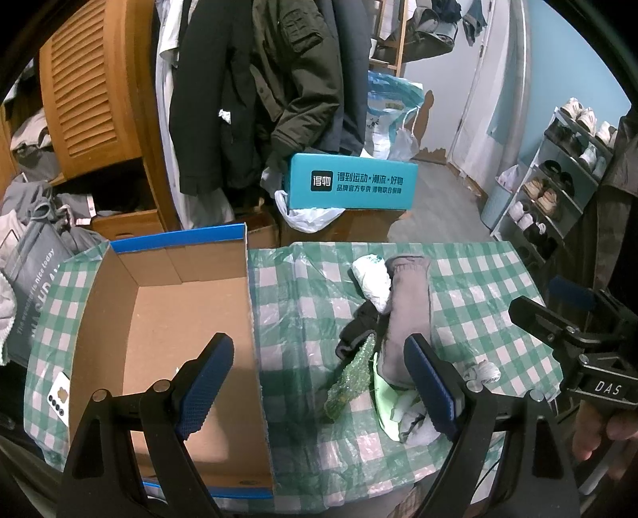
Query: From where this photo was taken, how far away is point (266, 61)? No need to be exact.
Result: Roughly 43 centimetres
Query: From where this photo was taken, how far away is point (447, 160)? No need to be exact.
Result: Roughly 167 centimetres
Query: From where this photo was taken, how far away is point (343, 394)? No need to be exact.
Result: Roughly 23 centimetres
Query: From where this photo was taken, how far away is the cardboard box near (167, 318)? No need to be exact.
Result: Roughly 32 centimetres
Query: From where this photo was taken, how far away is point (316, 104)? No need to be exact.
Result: Roughly 45 centimetres
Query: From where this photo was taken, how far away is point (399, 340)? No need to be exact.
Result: Roughly 29 centimetres
